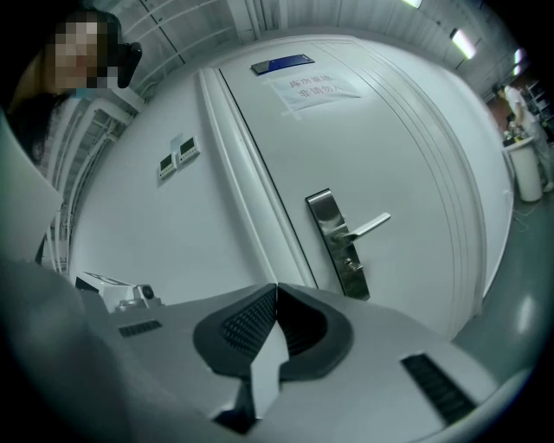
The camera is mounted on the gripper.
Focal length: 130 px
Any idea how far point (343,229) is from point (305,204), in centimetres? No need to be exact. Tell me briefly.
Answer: The segment joining point (343,229) and point (305,204) has a length of 12 cm.
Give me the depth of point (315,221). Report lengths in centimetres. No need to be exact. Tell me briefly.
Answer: Point (315,221) lies at roughly 32 cm from the camera.
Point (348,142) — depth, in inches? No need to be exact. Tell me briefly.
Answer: From the viewpoint of this photo, point (348,142) is 13 in away.
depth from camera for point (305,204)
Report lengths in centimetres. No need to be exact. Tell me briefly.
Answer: From where the picture was taken, point (305,204) is about 33 cm away.
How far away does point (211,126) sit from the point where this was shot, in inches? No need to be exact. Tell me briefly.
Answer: The distance from the camera to point (211,126) is 15 in.
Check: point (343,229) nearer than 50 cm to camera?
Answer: yes
